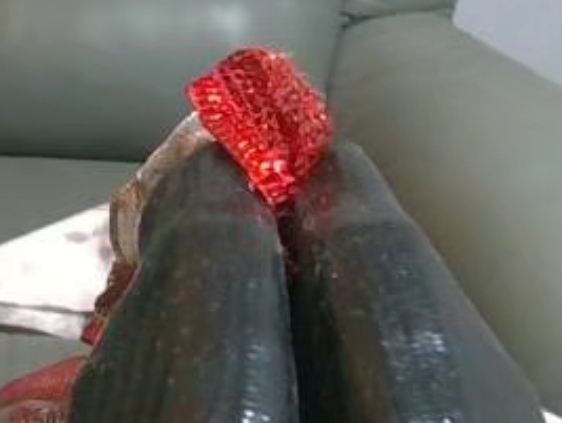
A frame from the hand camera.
* **lens-to-crumpled wrapper at (257, 118) distance:** 8.4 cm
* **estimated 3D distance, the crumpled wrapper at (257, 118) to the point at (205, 232):** 1.9 cm
* **the point at (245, 32) z-depth:** 95.9 cm
* **farther one between the point at (251, 129) and the point at (76, 127):** The point at (76, 127)
* **nearer item, the point at (49, 83) vs the point at (205, 232):** The point at (205, 232)
* **measured depth of the point at (245, 3):** 96.4 cm
* **the point at (318, 146) range from camera:** 8.5 cm
* **real distance the point at (251, 129) to the point at (76, 127):** 86.9 cm
